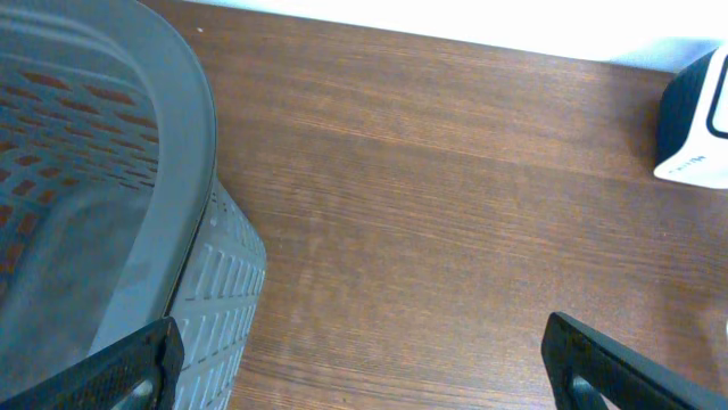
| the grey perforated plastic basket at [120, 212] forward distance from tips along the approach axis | 27.0 cm |
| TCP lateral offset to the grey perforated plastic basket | left by 25.7 cm |
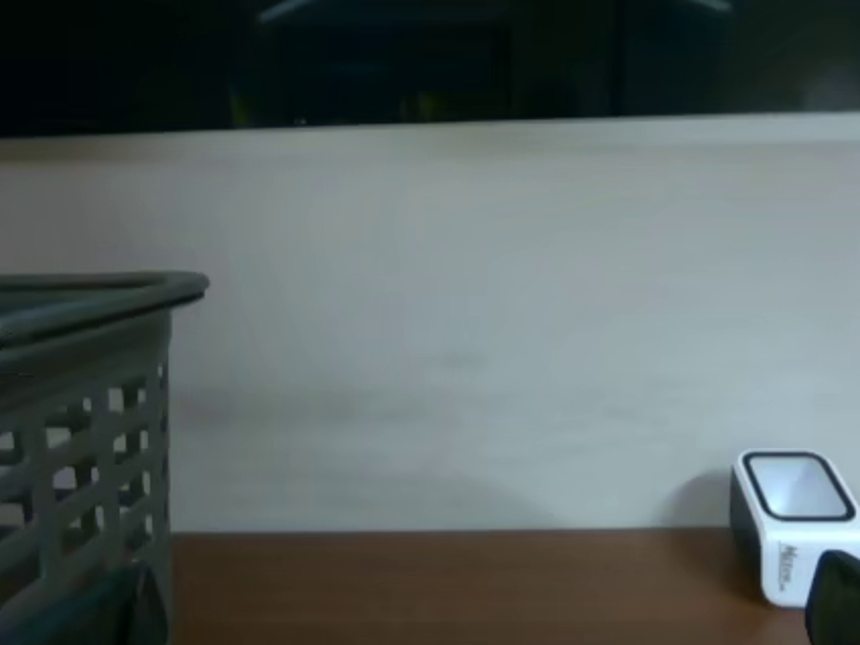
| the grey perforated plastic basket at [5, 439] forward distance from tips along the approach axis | 12.3 cm |
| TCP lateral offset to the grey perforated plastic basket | left by 17.1 cm |
